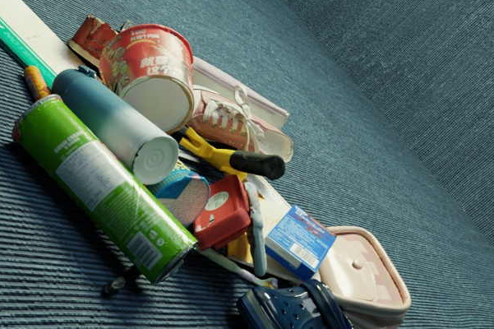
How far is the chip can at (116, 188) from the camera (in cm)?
83.0
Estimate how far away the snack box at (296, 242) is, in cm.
110.7
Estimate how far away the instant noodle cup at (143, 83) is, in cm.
106.3
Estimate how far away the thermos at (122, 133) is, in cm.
92.8
